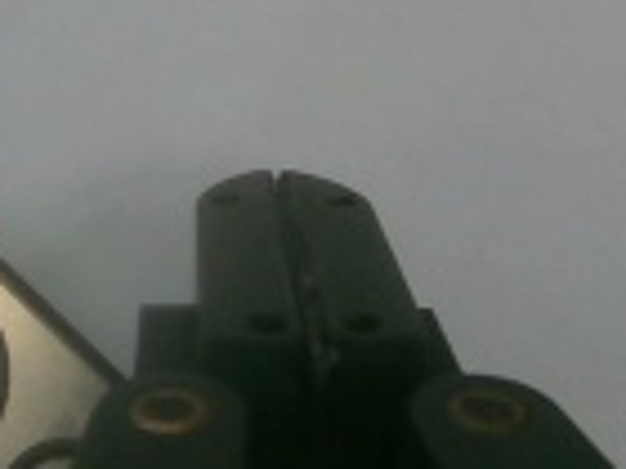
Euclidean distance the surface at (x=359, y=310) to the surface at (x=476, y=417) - 1.3cm
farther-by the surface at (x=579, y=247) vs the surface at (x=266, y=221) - 4.0cm
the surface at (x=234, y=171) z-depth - 12.1cm
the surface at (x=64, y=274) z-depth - 10.7cm
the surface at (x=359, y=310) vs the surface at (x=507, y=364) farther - the surface at (x=507, y=364)
